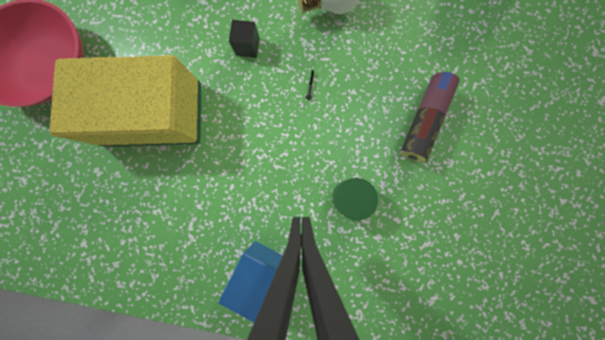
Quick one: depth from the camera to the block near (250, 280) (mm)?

141 mm from the camera.

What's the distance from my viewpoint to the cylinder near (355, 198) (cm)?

Looks like 15.9 cm.

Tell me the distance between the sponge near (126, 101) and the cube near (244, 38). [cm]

About 9.8 cm.

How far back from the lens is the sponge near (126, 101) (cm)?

The depth is 14.8 cm.

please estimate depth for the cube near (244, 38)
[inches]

Somewhere near 6.9 in.

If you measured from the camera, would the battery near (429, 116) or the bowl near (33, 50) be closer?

The battery is in front.

